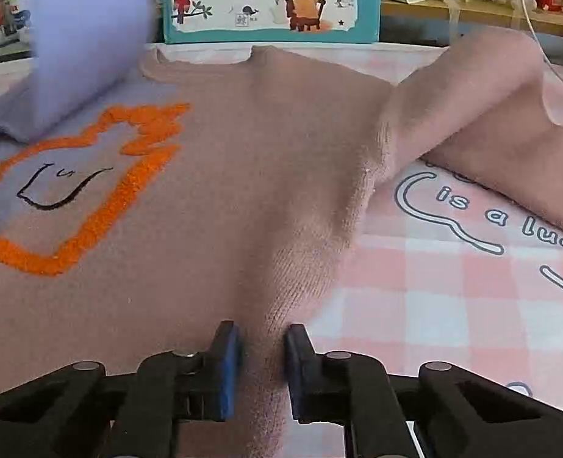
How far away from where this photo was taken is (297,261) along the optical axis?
0.172 m

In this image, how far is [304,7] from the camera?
1.447 ft

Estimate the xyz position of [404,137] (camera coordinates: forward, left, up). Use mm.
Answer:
(219, -62, 45)

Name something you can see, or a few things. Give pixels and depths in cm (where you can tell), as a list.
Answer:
- lilac sleeve (85, 3)
- pink checked table cover (487, 308): 17.7 cm
- knit sweater (261, 162): 23.6 cm
- orange outlined motif (72, 186): 24.9 cm

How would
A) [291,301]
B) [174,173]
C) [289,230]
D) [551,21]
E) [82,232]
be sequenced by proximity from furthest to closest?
[551,21] > [174,173] > [82,232] > [289,230] > [291,301]

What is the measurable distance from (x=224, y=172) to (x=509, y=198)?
0.156m

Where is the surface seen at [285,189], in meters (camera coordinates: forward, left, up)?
(0.213, -0.002, 0.019)

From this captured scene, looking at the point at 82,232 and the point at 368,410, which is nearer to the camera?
the point at 368,410

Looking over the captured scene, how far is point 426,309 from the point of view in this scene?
0.180 meters

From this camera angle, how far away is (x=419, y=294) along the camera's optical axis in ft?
0.612

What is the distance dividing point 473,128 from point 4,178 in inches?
12.21

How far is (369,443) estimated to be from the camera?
0.203ft

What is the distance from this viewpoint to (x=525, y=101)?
0.833 ft

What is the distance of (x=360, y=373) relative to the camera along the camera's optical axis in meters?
0.088

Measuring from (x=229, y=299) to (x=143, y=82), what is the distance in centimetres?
28.5

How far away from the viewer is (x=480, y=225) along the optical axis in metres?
0.217

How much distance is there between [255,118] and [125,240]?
0.397 feet

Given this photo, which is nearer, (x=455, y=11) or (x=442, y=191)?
(x=442, y=191)
